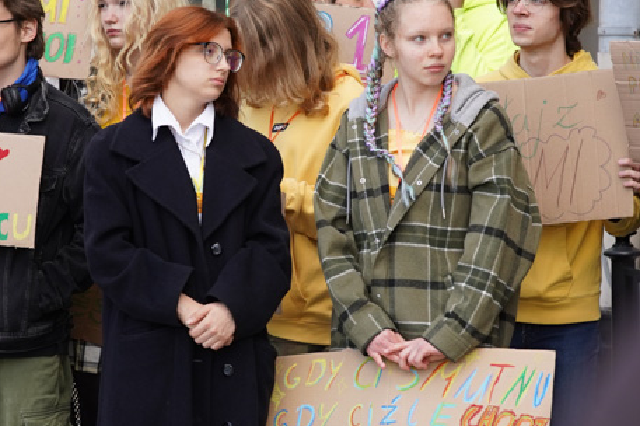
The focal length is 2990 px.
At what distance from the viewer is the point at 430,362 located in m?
8.45

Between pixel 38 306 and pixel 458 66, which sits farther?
pixel 458 66

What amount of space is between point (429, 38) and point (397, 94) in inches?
13.8

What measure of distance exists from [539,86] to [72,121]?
5.02 feet

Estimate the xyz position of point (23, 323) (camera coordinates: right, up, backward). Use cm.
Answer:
(-92, -34, -928)

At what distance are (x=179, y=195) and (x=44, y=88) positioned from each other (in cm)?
138

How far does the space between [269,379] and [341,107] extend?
50.9 inches

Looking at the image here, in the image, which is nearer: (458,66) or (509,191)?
(509,191)

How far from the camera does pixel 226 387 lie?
28.2 feet

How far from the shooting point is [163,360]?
846 centimetres

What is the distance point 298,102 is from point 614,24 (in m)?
3.83

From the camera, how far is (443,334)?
8357mm

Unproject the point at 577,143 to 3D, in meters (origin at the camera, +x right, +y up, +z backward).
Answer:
(0.83, 0.22, -9.61)

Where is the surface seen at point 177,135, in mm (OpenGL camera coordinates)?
(-421, 229, -8792)

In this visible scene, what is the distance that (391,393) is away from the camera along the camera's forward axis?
860 centimetres

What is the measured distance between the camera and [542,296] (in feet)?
31.0

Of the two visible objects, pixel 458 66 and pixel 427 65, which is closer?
pixel 427 65

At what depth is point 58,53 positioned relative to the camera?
36.8 feet

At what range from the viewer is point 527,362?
8.46 m

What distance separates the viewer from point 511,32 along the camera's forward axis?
9934mm

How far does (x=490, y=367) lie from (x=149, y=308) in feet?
3.24
